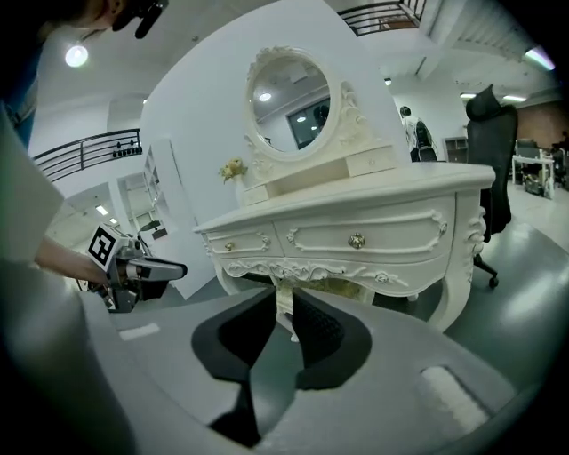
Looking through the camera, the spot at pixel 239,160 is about 76cm away.
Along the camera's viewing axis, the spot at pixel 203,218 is 132cm out.
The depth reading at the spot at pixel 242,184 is 79cm.
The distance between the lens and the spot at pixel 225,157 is 85cm.
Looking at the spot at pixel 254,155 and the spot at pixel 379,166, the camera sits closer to the spot at pixel 379,166.
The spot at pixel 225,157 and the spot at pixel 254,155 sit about 29cm from each other.
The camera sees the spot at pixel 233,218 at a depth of 40cm.
